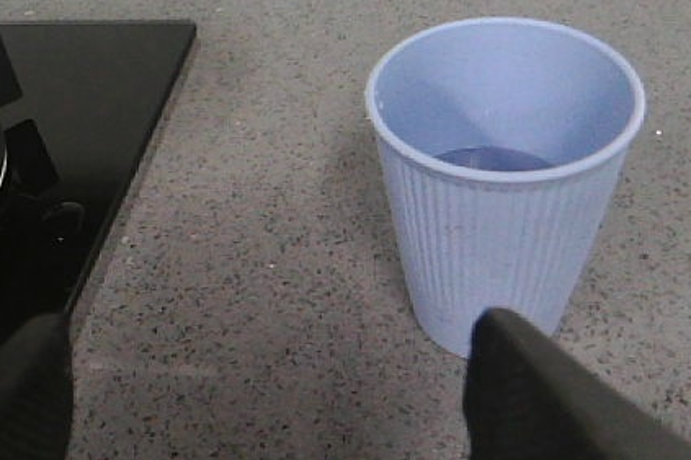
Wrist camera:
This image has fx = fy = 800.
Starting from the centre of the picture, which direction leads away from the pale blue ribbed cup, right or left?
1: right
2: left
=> 2
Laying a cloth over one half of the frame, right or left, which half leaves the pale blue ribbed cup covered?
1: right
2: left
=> 1
